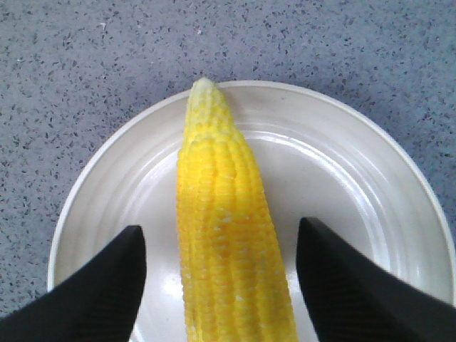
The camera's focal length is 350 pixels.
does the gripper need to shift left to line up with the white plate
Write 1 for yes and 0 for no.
0
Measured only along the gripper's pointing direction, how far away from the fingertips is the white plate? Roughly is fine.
~3 in
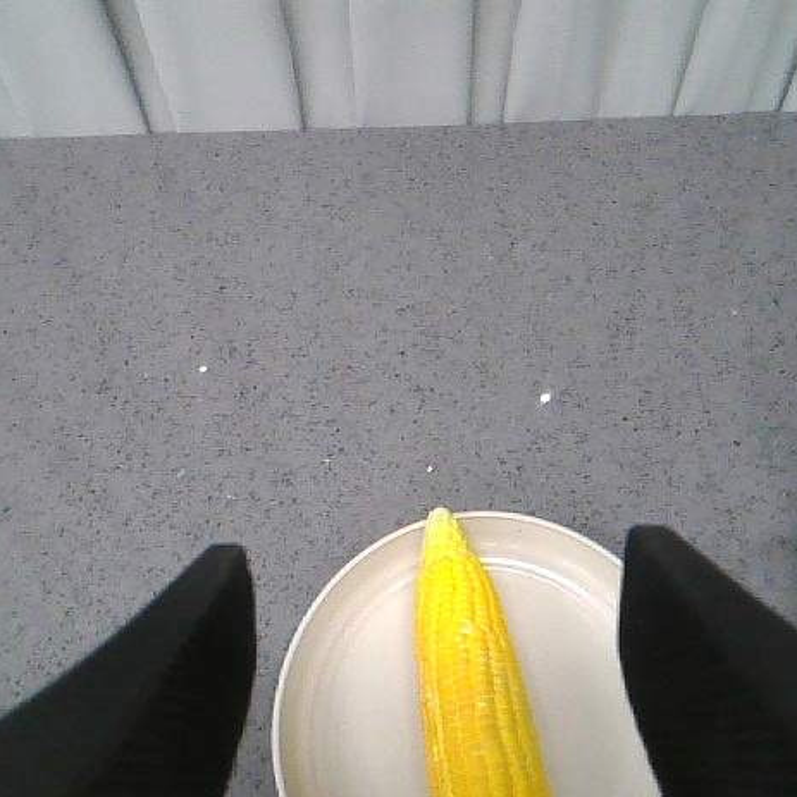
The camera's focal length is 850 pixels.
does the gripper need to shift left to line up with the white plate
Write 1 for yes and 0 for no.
1
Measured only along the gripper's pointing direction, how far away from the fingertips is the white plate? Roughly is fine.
~9 in
